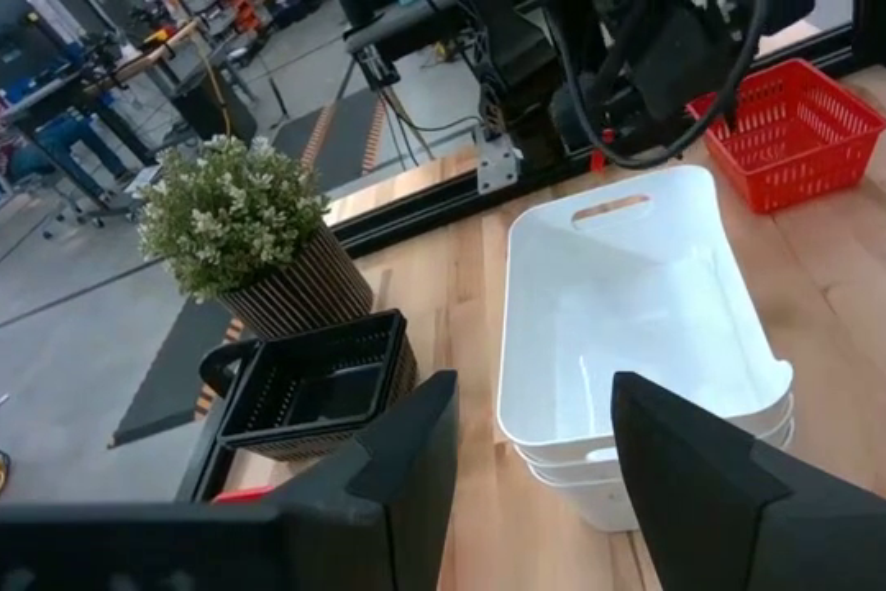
Q: Would nudging the camera rightward bring the red basket near <821, 156> closer to the middle of the view?
A: Yes
Q: Suppose the white basket near <627, 297> moved straight down the image without any sideways drift. Would it end up in the left half of the frame?
A: No
Q: Is the white basket near <627, 297>'s pixel x-coordinate less than half the image width?
A: No
